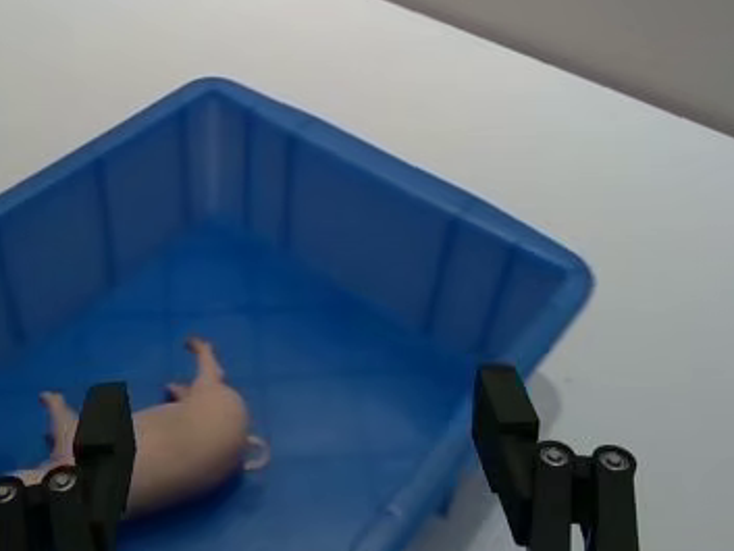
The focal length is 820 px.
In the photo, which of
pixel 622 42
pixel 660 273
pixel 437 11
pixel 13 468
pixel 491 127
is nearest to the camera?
pixel 13 468

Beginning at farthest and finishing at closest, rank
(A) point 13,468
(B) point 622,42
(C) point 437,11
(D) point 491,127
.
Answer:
(C) point 437,11, (B) point 622,42, (D) point 491,127, (A) point 13,468

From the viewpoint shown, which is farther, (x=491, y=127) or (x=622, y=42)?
(x=622, y=42)

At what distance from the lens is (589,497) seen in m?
0.156

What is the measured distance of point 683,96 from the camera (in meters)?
0.482

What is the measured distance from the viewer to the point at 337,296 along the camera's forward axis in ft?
1.144

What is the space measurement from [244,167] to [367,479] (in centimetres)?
13.7

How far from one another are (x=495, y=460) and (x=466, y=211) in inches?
5.52

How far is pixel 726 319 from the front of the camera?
37.3cm

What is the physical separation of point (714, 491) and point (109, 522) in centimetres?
23.7

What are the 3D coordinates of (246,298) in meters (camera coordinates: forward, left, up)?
(0.342, 0.051, -0.009)

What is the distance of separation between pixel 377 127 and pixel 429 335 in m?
0.148

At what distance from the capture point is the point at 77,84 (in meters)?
0.440

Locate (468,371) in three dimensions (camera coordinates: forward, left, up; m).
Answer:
(0.328, -0.039, -0.036)

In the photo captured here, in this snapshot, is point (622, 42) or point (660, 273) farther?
point (622, 42)

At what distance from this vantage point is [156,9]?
1.651 ft

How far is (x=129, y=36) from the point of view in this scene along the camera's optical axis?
477 mm

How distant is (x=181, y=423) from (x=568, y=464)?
145 millimetres

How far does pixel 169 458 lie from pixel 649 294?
0.739 ft

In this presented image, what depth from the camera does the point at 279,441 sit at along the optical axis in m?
0.299

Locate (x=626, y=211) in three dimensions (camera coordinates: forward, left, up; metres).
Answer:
(0.415, -0.127, 0.033)

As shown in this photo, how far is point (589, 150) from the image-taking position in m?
0.446
